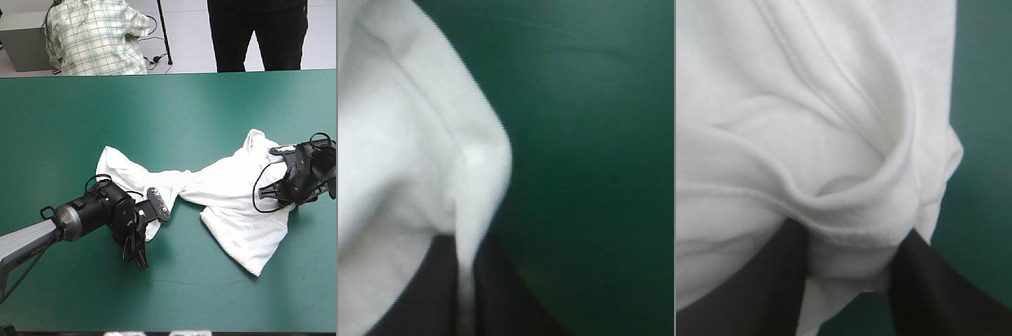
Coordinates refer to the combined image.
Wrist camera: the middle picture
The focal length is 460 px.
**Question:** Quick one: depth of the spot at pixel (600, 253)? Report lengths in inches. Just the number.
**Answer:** 4.7

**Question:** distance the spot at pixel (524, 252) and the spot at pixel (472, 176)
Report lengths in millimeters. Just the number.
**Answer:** 27

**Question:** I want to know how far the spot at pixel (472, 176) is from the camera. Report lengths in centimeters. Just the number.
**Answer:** 10.6

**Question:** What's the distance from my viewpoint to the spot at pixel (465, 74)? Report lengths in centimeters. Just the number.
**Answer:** 10.2

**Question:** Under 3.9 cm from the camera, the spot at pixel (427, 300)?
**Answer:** no

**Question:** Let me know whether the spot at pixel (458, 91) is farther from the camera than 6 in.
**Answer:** no

